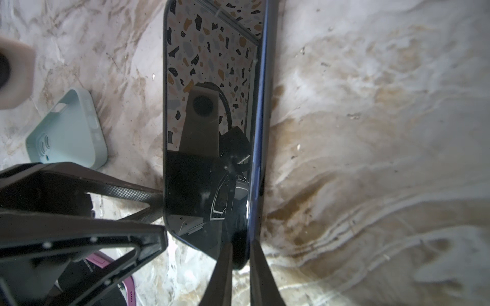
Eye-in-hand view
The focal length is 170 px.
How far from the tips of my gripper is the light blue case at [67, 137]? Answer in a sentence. I'd put it at 231 millimetres.
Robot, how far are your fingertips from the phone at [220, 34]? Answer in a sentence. That's about 110 millimetres.
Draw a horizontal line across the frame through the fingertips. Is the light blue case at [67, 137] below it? No.
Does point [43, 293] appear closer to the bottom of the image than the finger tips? Yes.
